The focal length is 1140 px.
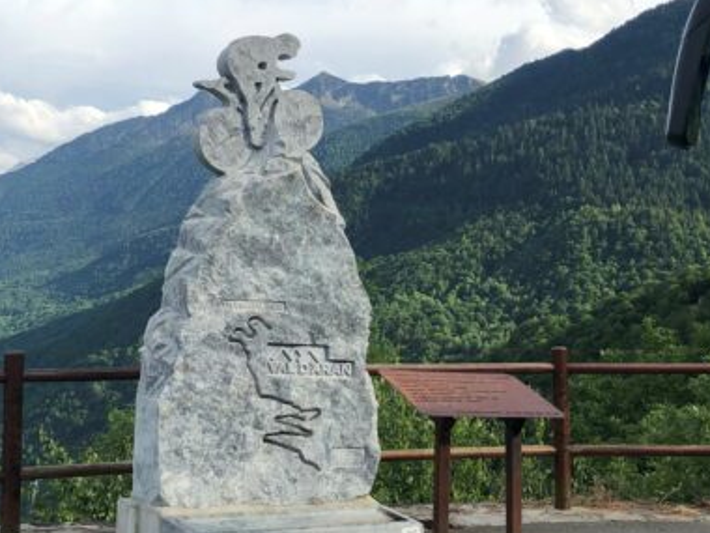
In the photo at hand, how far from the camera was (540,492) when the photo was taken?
10.8m

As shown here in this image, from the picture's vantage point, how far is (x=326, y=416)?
612 cm

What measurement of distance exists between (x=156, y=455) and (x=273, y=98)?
6.72 ft

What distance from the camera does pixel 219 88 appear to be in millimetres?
6153

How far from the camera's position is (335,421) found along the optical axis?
614cm

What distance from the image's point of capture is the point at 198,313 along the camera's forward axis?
585 cm

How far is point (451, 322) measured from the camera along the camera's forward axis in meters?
53.4

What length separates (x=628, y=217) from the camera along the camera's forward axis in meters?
63.5

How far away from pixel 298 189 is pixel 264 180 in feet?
0.66

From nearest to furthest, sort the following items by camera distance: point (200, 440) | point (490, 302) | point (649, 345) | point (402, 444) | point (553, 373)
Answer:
point (200, 440), point (553, 373), point (402, 444), point (649, 345), point (490, 302)

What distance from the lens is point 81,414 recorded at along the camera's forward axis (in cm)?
6015

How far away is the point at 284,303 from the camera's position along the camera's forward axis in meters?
6.08

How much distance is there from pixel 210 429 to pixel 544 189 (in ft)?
228

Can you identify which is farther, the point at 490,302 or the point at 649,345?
the point at 490,302

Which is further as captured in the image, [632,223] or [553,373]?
[632,223]

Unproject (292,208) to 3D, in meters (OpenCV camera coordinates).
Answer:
(-0.34, -0.31, 6.15)

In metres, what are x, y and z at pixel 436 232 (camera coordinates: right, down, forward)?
(5.34, -2.26, 76.65)

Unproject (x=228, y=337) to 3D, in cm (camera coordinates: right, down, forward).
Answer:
(-66, 37, 591)

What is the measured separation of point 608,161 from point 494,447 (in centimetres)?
6823

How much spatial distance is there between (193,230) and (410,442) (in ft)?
23.6

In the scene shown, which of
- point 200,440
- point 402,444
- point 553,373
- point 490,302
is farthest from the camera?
point 490,302

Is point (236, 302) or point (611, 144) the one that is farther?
point (611, 144)

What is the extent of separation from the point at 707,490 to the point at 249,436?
539cm
